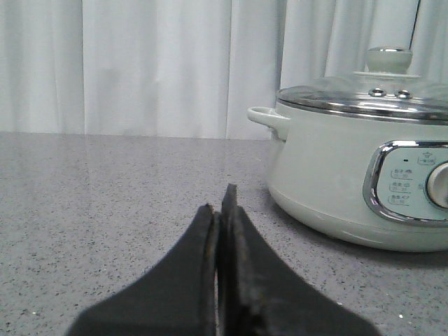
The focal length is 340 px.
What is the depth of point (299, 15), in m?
0.73
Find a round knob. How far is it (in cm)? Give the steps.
Position in the image: (437, 181)
Edge pixels: (437, 167), (437, 204)
Span in the image = 204 - 167 = 37 px
Real span: about 3.1 cm
Distance from the camera = focal length * real span / span in the image = 340 * 3.1 / 37 = 28.5 cm
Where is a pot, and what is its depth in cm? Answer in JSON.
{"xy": [358, 171], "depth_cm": 30.3}
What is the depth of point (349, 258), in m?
0.32
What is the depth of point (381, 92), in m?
0.32
